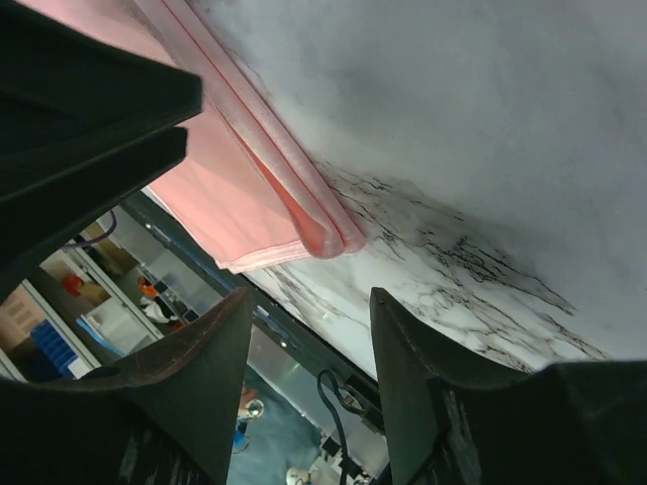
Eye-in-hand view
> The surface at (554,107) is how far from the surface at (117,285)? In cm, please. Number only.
264.4
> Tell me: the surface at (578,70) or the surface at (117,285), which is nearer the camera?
surface at (578,70)
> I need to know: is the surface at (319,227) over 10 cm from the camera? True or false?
True.
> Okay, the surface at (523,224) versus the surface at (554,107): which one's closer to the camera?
surface at (554,107)
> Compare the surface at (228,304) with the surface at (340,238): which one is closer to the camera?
surface at (228,304)
